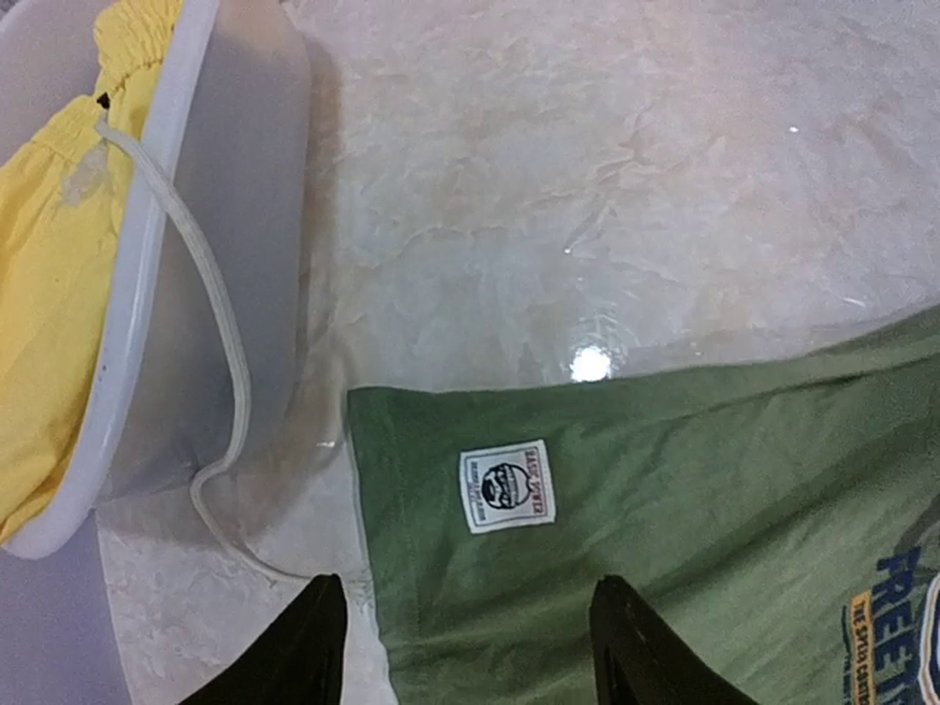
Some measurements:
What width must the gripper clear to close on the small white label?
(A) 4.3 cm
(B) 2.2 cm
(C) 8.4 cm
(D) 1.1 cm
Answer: A
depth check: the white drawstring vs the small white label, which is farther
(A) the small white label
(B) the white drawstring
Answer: A
